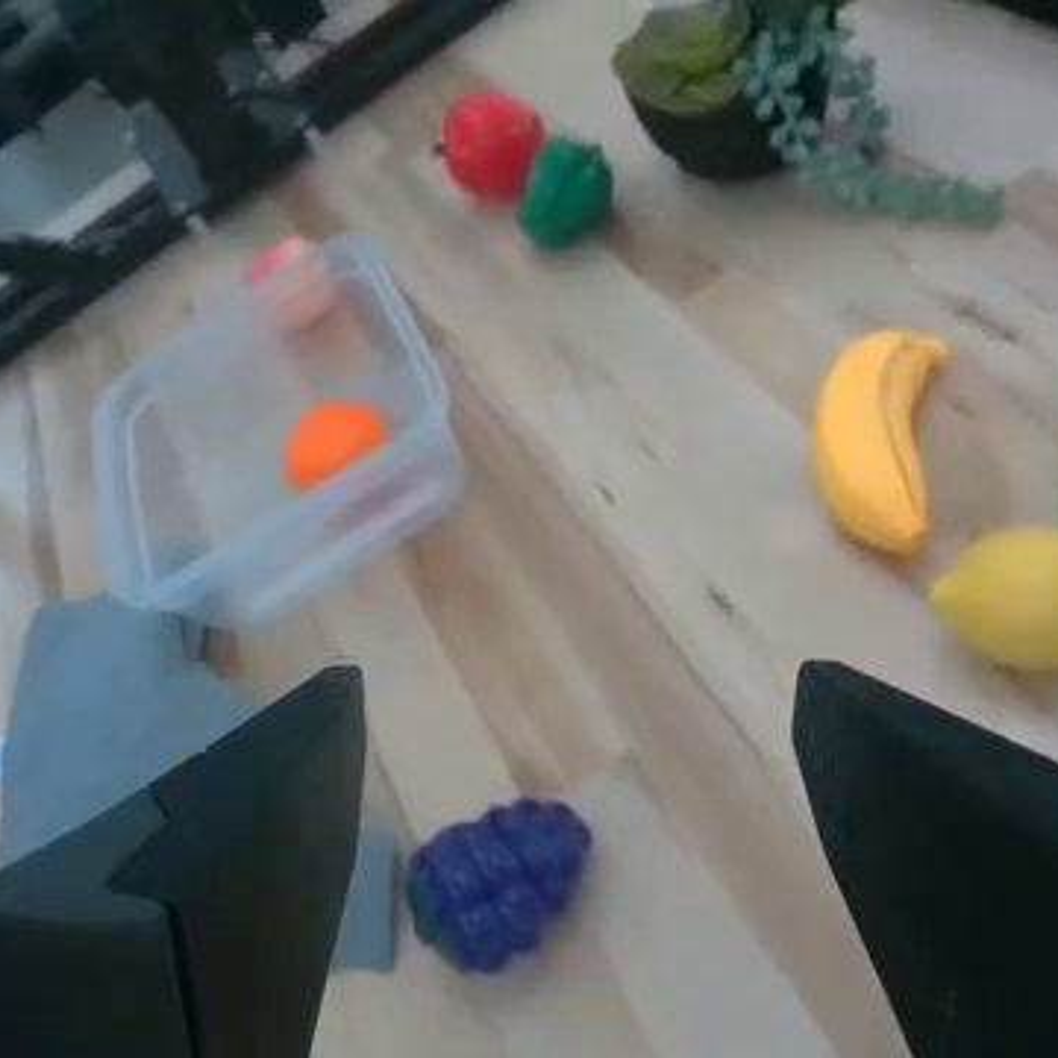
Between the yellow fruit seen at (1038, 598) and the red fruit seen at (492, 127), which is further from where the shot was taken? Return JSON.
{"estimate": "red fruit"}
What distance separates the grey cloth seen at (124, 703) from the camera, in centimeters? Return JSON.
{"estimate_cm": 42.1}
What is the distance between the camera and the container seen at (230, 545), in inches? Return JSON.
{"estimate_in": 15.3}
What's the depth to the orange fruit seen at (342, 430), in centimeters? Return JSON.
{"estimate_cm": 44.7}
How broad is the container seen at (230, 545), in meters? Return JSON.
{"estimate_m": 0.172}
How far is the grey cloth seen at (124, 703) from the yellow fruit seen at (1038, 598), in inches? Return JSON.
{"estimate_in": 14.1}
